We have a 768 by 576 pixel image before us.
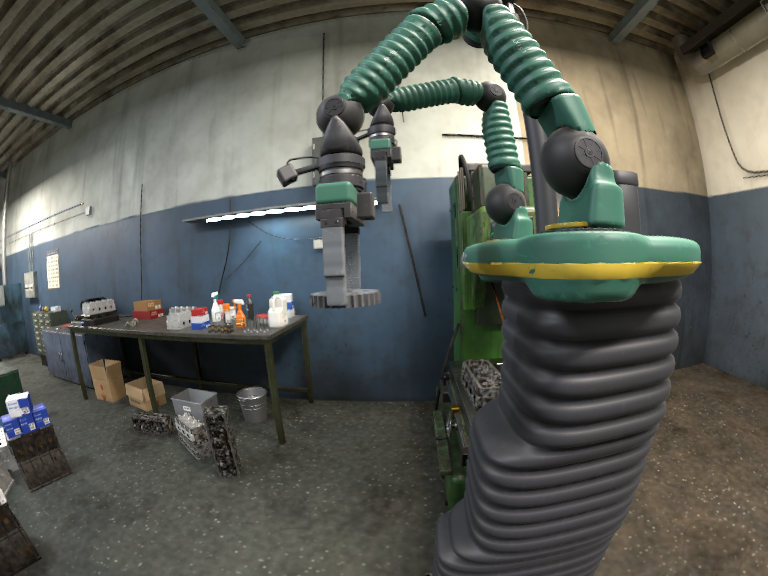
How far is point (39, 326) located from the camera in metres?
3.110

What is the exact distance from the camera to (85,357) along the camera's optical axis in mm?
2674

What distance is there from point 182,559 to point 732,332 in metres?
5.230

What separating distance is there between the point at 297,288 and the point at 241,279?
62.0 centimetres

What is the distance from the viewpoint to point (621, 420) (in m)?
0.453

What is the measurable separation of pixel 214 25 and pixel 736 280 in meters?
6.643

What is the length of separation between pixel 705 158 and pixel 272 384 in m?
5.326

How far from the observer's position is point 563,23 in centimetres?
248.2

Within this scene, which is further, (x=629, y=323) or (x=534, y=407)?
(x=534, y=407)

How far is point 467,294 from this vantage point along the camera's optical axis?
2101 millimetres

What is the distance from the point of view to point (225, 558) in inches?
41.03

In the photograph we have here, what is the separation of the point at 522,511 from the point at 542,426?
0.207 m

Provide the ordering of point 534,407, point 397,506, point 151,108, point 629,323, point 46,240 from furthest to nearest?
1. point 46,240
2. point 151,108
3. point 397,506
4. point 534,407
5. point 629,323

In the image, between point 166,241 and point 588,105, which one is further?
point 166,241

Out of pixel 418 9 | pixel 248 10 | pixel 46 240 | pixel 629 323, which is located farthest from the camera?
pixel 46 240

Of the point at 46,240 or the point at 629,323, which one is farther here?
the point at 46,240

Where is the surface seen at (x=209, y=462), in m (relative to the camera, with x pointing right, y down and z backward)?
(-1.250, 1.250, -1.862)

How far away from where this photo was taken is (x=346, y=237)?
49.9cm

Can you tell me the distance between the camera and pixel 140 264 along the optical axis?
316.7cm

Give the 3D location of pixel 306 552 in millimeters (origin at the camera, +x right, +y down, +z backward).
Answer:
(-372, 1271, -1168)

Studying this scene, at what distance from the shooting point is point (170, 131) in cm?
299.6

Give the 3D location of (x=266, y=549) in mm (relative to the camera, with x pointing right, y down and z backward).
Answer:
(-575, 1280, -1155)

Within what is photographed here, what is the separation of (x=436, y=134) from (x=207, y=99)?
8.649 ft
